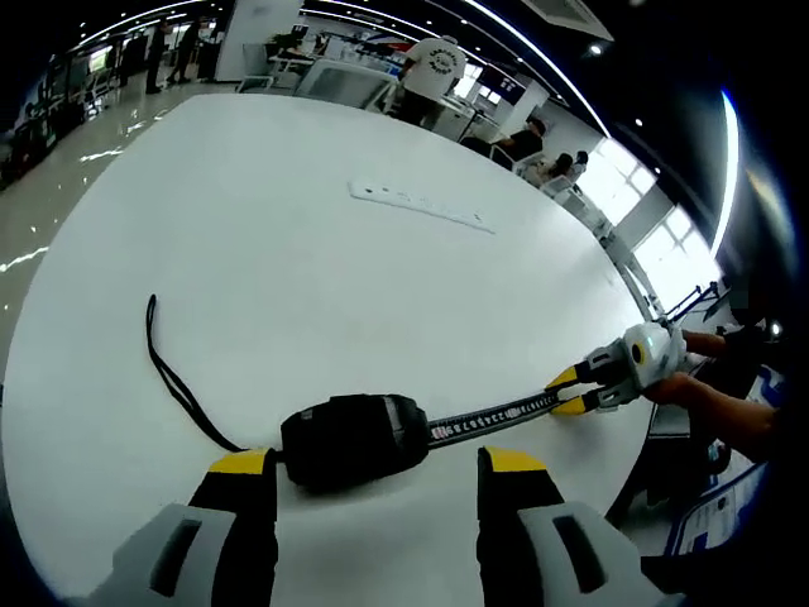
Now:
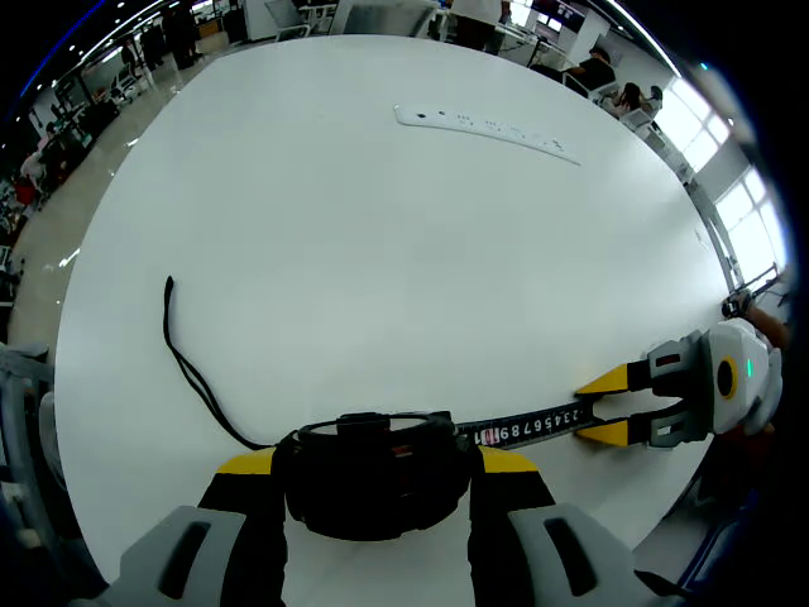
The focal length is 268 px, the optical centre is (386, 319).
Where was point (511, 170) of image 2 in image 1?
[437, 239]
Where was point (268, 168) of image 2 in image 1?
[246, 217]
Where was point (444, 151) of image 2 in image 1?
[386, 222]
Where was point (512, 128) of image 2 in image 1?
[441, 204]
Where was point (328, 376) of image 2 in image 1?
[299, 388]
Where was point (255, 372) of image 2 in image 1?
[236, 384]
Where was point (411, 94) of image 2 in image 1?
[363, 169]
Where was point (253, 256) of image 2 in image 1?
[234, 288]
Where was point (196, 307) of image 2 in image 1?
[179, 325]
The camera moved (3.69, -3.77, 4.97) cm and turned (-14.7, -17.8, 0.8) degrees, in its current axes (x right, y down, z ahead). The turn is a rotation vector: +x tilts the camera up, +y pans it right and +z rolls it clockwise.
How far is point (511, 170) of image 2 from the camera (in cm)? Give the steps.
Same point in image 1: (437, 239)
Lens distortion: too large to triangulate
Depth by eye ≈ 25.0 cm
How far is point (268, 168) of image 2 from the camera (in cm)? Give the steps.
Same point in image 1: (246, 217)
Lens distortion: too large to triangulate
Depth by eye ≈ 22.5 cm
